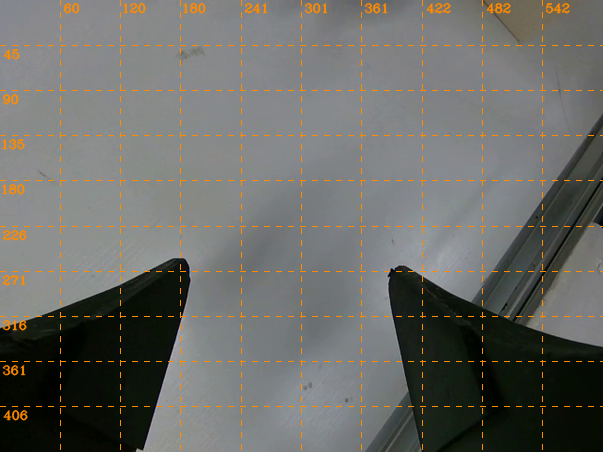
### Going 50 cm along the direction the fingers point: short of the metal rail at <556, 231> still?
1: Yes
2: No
2: No

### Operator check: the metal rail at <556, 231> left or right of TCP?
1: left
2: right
2: right

